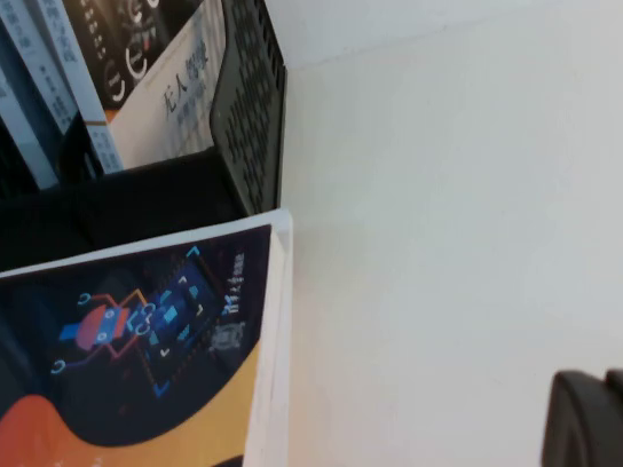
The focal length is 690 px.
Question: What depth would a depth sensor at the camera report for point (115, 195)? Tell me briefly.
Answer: Close to 35.1 centimeters.

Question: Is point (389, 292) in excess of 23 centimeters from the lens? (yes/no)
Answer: yes

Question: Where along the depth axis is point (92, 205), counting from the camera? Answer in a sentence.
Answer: Point (92, 205) sits about 35.6 centimeters away.

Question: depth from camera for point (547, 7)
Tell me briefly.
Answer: Around 54.8 centimeters.

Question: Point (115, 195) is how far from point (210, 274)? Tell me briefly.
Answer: Roughly 7.1 centimeters in a straight line.

